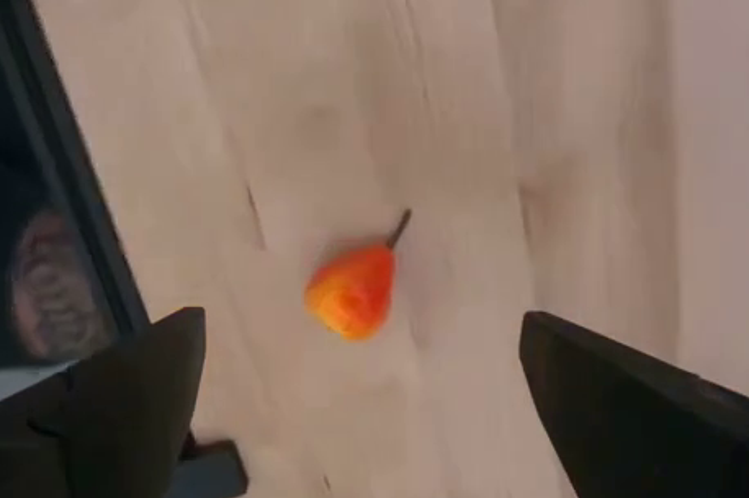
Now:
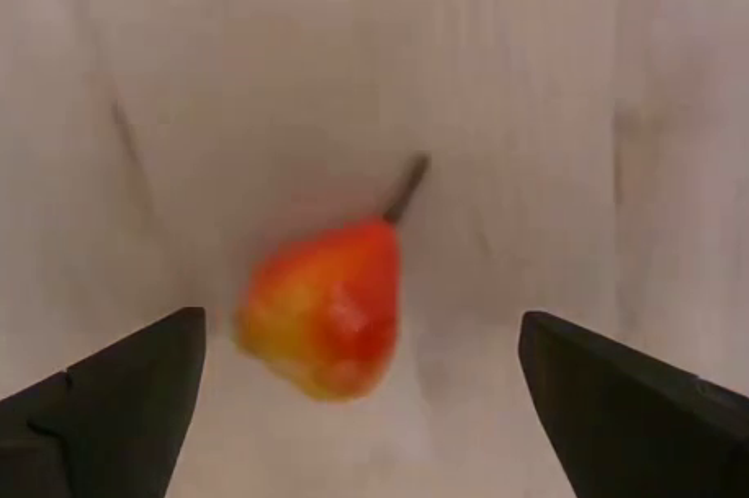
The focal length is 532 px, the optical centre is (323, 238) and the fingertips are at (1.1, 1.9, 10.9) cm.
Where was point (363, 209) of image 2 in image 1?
[374, 239]
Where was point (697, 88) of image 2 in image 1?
[569, 170]
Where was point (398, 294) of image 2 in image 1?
[392, 287]
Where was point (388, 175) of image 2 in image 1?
[388, 220]
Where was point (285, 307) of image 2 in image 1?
[329, 291]
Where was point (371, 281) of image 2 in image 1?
[377, 280]
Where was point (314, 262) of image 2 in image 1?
[346, 268]
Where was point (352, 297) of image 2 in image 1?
[364, 287]
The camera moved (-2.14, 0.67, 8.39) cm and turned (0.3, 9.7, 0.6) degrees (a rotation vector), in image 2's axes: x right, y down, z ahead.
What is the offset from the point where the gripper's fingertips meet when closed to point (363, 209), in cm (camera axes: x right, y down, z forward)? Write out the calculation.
Match in image 1: (374, 239)
Lens distortion: small
With the camera's turn undone = (374, 239) rotated by (-0.3, -9.7, -0.6) degrees = (284, 242)
Shift in x = 284 − 363 = -79 px
Pixels from centre = 284 − 323 = -39 px
Depth = (focal length × move right − pixels from centre × move ahead) / shift = (532 × (-2.14) − (-39) × 8.39) / (-79) = (-1138.48 − (-327.21)) / (-79) = -811.27 / (-79) = 10.3 cm
Right of the camera = (x − centre x) × depth / focal length = (363 − 323) × 10.3 / 532 = 0.8 cm
Down from the camera = (y − centre y) × depth / focal length = (209 − 238) × 10.3 / 532 = -0.6 cm
From the fingertips = (right, down, depth) − fingertips = (0.8, -0.6, 10.3) − (1.1, 1.9, 10.9) = (-0.3, -2.5, -0.6) cm
Would closing now pinch that exact spot? no
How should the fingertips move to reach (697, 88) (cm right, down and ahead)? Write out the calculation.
Match in image 1: (569, 170)
Lens distortion: small
With the camera's turn undone = (569, 170) rotated by (-0.3, -9.7, -0.6) degrees = (466, 175)
Shift in x = 466 − 697 = -231 px
Pixels from centre = 466 − 323 = 143 px
Depth = (focal length × move right − pixels from centre × move ahead) / shift = (532 × (-2.14) − 143 × 8.39) / (-231) = (-1138.48 − 1199.77) / (-231) = -2338.25 / (-231) = 10.1 cm
Right of the camera = (x − centre x) × depth / focal length = (697 − 323) × 10.1 / 532 = 7.1 cm
Down from the camera = (y − centre y) × depth / focal length = (88 − 238) × 10.1 / 532 = -2.8 cm
From the fingertips = (right, down, depth) − fingertips = (7.1, -2.8, 10.1) − (1.1, 1.9, 10.9) = (6.0, -4.7, -0.8) cm
Would closing now pinch that exact spot? no
